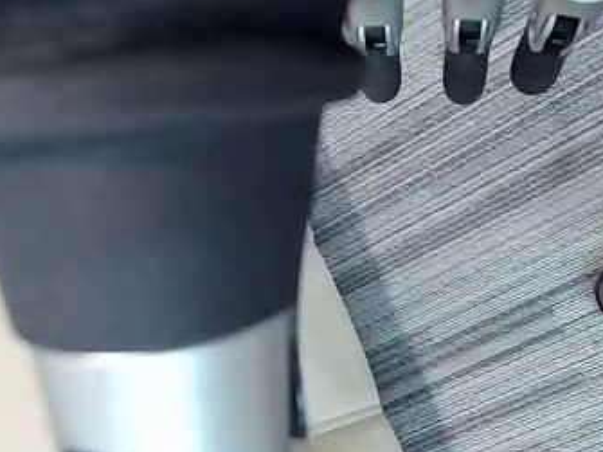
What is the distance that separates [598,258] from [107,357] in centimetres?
53.9

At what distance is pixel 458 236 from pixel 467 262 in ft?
0.094

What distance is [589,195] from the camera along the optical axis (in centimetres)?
50.6

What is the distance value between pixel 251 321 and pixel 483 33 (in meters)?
0.137

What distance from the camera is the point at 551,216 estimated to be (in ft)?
1.713

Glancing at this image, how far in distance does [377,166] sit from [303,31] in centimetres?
58.3

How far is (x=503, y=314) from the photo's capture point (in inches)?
21.08

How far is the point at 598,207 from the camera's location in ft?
1.644

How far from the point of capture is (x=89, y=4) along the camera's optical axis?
43mm

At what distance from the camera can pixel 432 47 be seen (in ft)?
1.988

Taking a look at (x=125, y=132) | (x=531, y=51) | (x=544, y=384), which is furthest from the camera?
(x=544, y=384)

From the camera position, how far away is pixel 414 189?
0.596 metres

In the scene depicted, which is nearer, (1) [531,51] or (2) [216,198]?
(2) [216,198]

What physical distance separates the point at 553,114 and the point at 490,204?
0.372ft

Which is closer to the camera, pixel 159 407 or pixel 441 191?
pixel 159 407

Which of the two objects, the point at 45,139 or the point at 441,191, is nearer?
the point at 45,139

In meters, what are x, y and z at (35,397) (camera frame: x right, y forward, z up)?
(-0.134, 0.300, -0.087)

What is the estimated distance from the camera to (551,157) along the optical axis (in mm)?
528

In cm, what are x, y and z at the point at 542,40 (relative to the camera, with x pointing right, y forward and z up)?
(6.9, 14.8, 5.4)

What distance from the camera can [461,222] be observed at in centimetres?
56.6

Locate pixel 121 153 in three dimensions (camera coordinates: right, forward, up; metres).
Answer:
(-0.014, 0.046, 0.006)

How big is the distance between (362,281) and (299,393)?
0.547 m

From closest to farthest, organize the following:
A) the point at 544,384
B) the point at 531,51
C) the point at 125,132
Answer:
1. the point at 125,132
2. the point at 531,51
3. the point at 544,384
